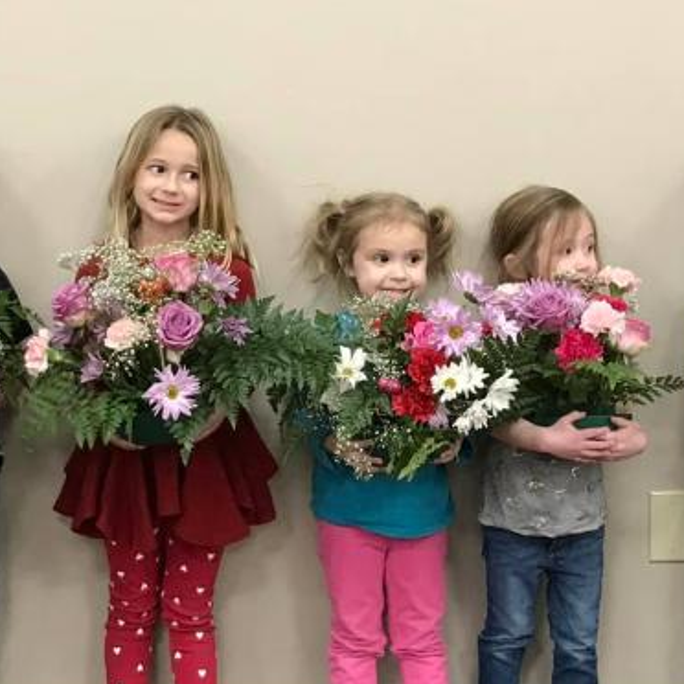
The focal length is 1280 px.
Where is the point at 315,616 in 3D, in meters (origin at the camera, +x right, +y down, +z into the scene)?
(-0.07, 0.68, 3.20)

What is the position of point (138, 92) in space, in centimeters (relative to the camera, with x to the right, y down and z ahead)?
(-48, -59, 302)

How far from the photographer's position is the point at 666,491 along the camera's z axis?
126 inches

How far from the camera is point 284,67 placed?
3.02 metres

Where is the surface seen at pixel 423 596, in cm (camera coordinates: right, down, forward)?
(19, 59, 299)

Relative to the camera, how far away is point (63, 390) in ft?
8.77

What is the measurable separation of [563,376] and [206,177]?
0.93 m

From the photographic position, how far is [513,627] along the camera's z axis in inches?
120

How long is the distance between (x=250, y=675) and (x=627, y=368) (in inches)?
48.4

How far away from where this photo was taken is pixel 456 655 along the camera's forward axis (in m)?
3.22

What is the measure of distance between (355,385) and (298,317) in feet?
0.65

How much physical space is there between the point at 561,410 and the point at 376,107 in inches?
33.1

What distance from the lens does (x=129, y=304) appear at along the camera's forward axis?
2.65 meters

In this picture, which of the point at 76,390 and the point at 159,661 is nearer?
the point at 76,390

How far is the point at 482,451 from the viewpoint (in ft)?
10.1

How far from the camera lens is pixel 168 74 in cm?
301

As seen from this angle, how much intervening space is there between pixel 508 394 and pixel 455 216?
0.56 metres

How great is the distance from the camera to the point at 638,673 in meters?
3.24

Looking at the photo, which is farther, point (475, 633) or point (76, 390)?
point (475, 633)

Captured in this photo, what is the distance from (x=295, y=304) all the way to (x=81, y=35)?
2.68 feet
